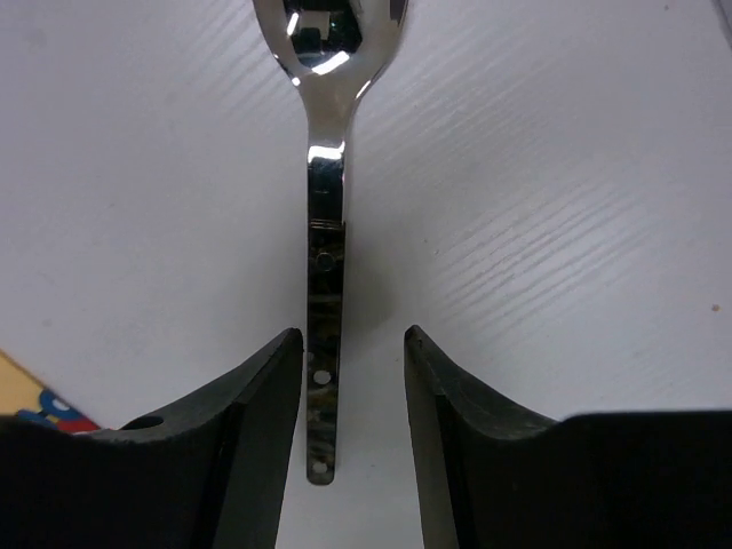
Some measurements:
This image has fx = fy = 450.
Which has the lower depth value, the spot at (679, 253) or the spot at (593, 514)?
spot at (593, 514)
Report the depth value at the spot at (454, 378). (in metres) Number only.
0.098
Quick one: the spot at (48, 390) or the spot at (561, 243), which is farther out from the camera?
spot at (48, 390)
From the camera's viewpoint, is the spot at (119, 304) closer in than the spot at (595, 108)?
no
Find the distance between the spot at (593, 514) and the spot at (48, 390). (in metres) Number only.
0.211
